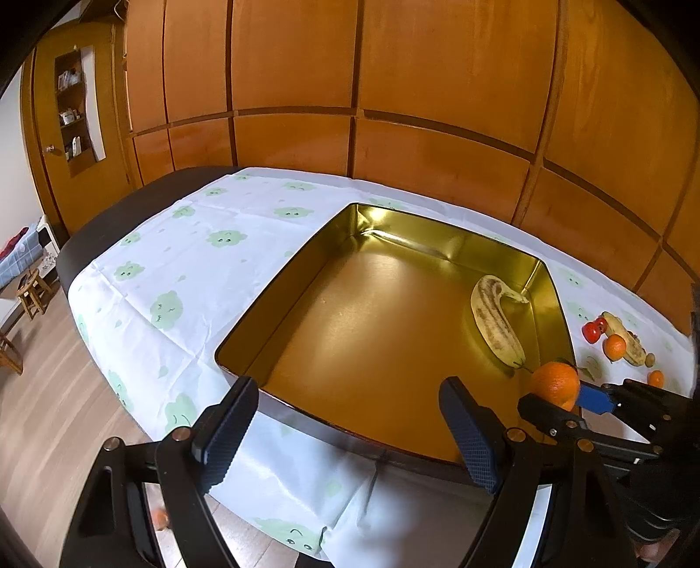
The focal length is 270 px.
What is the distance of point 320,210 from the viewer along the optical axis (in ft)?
1.415

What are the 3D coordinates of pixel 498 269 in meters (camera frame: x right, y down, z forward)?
(0.204, -0.048, 0.323)

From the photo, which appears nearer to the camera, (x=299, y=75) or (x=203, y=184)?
(x=299, y=75)

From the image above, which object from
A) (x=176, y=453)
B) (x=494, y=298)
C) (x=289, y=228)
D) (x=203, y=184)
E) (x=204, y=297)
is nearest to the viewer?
(x=176, y=453)

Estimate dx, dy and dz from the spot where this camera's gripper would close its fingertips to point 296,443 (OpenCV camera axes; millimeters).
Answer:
(-37, 68, 47)

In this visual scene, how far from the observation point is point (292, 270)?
0.251 meters

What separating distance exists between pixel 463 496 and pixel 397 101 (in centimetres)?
60.6

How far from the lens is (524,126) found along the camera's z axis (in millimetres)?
332

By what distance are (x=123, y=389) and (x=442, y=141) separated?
630mm

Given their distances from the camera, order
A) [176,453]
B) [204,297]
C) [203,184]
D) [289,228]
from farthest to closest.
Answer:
[203,184] → [289,228] → [204,297] → [176,453]

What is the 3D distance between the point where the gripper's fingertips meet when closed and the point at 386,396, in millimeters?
96

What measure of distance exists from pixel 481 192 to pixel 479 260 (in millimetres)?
238

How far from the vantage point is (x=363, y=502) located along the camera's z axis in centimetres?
15.0

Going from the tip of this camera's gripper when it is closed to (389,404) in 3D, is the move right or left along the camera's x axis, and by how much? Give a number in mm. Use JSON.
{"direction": "right", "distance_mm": 34}

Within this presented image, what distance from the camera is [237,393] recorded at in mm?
93

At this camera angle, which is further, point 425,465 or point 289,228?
point 289,228

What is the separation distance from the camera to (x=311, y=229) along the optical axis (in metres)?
0.388

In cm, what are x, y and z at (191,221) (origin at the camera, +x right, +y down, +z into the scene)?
(-28.6, -15.3, 41.6)

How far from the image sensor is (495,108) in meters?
0.337

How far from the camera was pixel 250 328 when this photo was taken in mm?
203

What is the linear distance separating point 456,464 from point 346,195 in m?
0.463

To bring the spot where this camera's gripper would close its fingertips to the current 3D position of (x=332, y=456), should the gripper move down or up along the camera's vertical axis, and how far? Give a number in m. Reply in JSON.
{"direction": "down", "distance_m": 0.075}

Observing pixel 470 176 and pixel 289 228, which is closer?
pixel 289 228

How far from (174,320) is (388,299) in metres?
0.239

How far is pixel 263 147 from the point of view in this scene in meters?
0.609

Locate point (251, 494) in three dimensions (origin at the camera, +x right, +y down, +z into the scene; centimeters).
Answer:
(-7.0, 13.8, 15.0)

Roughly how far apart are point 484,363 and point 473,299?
6.9cm
